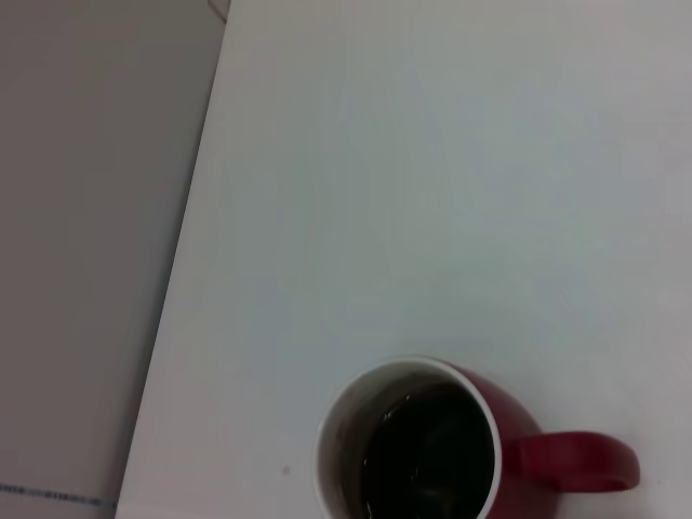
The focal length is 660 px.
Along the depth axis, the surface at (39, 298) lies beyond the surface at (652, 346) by 7.8 centimetres.
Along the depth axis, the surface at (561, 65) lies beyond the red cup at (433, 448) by 7.1 centimetres.
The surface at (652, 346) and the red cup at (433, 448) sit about 11.5 centimetres from each other.
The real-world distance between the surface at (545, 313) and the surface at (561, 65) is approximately 15.8 centimetres.
